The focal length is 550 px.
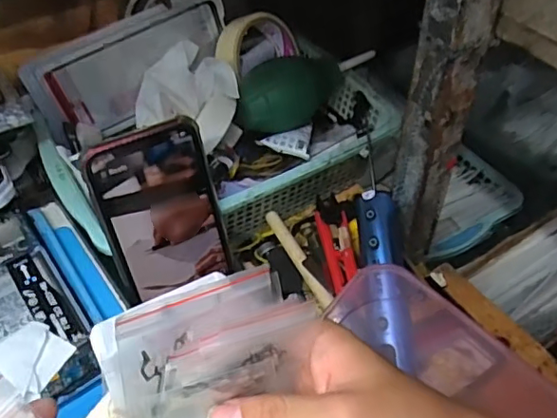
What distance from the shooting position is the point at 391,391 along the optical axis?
251 mm

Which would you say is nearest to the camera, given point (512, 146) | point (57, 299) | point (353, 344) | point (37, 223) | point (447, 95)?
point (353, 344)

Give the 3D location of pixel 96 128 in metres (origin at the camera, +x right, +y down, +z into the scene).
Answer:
(-0.160, -0.071, 0.485)

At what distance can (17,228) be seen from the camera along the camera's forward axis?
1.326 feet

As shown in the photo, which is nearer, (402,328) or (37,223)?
(402,328)

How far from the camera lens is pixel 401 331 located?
0.36m

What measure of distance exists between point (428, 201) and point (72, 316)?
25.6 centimetres

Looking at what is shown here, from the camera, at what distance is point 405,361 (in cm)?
35.6

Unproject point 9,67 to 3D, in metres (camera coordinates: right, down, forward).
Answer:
(-0.214, -0.112, 0.436)

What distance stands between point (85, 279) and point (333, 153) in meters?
0.20

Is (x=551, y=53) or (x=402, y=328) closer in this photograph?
(x=551, y=53)

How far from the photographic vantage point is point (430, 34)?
0.31 m

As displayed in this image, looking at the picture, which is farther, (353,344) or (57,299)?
(57,299)

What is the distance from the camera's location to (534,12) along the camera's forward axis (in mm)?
288

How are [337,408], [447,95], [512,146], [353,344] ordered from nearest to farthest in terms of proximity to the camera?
[337,408] → [353,344] → [447,95] → [512,146]

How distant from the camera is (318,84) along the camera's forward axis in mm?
462

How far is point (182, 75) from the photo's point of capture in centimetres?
46.8

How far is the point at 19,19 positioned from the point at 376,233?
0.31 metres

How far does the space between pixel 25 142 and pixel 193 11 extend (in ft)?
0.60

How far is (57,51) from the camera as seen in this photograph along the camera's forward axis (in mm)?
439

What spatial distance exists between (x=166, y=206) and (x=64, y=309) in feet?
0.31

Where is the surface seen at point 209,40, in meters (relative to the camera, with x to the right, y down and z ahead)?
(-0.062, -0.150, 0.489)

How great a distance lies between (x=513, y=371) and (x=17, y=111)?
0.37 m
